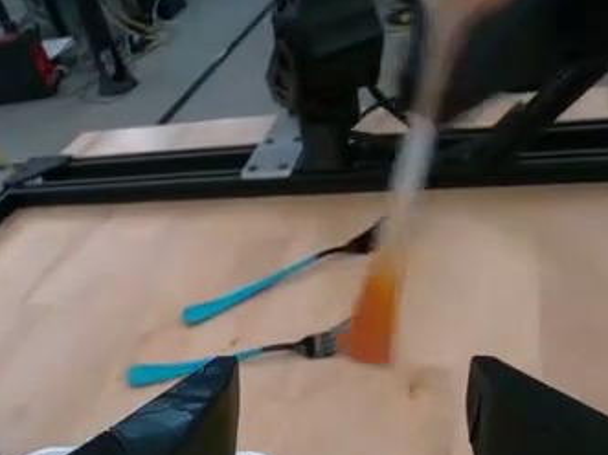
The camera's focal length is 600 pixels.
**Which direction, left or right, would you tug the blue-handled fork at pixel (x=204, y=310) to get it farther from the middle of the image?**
left

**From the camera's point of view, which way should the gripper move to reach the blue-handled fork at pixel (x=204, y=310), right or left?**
left

